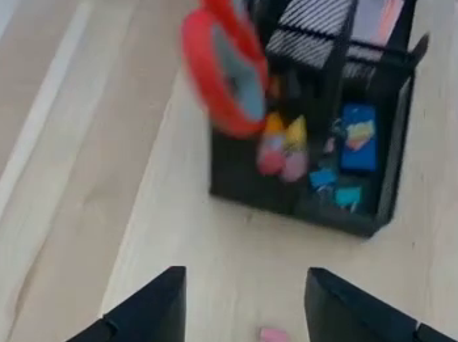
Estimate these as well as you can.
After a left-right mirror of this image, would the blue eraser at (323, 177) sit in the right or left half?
Left.
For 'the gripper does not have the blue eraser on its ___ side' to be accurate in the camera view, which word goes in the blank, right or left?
Left.
